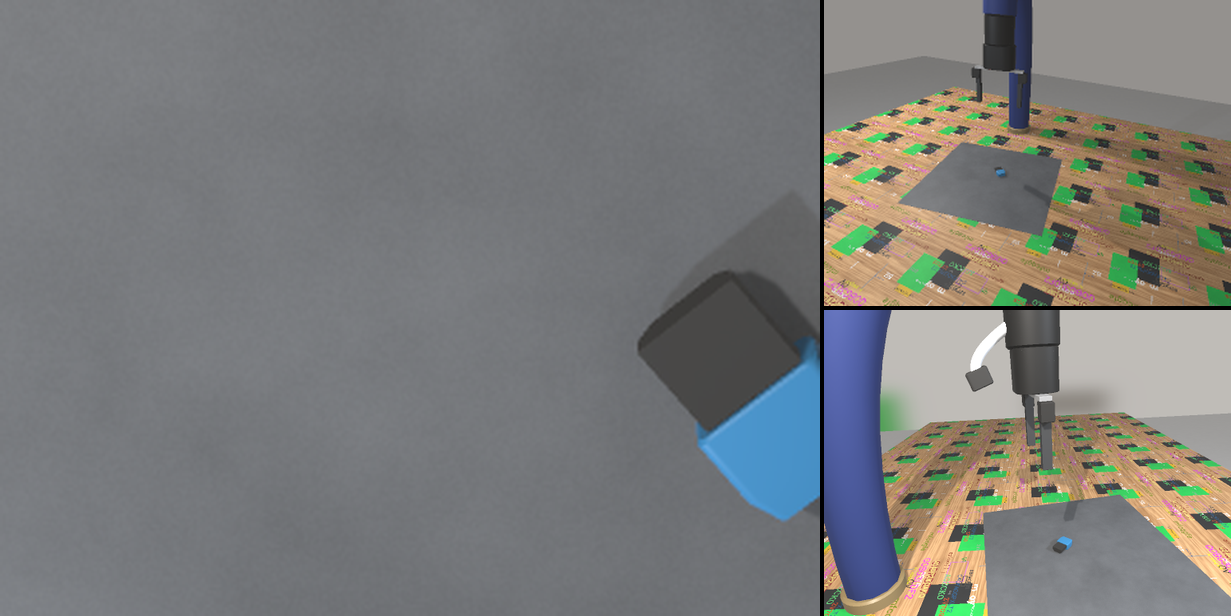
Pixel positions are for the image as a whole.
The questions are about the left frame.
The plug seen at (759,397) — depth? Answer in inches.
about 12.0 in
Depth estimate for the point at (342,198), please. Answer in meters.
about 0.312 m
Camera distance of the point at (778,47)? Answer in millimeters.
about 297 mm
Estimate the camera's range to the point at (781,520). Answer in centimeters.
about 32.2 cm
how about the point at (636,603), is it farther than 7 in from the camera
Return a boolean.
true
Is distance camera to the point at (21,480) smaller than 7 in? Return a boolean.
false
